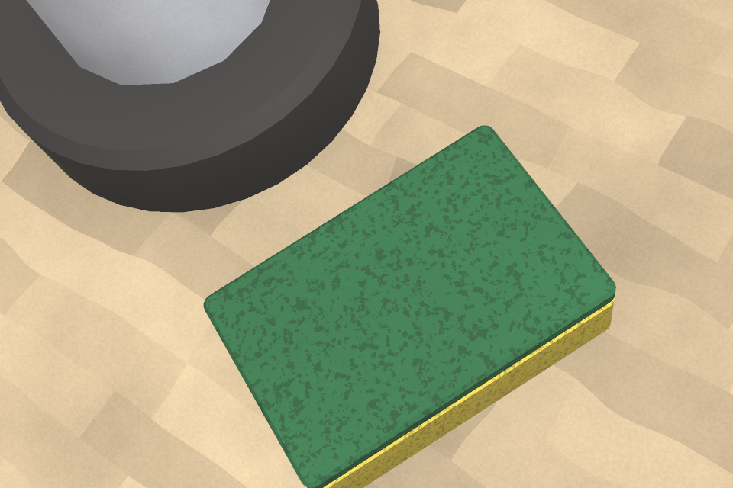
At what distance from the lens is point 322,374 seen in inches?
9.34

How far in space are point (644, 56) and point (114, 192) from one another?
157mm

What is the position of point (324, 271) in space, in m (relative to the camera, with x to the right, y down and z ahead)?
(-0.010, 0.007, 0.247)

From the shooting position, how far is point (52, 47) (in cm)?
28.2

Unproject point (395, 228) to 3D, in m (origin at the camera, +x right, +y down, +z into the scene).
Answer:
(0.007, -0.004, 0.249)

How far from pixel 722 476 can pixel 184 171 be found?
156mm

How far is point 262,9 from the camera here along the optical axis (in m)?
0.271

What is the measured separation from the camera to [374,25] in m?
0.294

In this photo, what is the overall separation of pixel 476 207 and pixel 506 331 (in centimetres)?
3.3

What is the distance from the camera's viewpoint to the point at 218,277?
28.4cm

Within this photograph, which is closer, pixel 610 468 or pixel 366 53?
pixel 610 468

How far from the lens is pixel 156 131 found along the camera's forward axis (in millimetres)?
265

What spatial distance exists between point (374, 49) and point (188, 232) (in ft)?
0.252

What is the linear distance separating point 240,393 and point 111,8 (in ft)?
0.345

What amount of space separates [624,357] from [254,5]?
0.439 feet

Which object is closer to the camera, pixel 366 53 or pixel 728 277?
pixel 728 277

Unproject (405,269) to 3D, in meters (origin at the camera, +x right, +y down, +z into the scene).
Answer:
(0.010, 0.006, 0.244)

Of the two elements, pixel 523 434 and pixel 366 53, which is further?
pixel 366 53

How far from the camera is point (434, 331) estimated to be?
0.236 metres

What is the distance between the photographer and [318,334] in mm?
241

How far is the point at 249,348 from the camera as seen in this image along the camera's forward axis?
24.3 centimetres
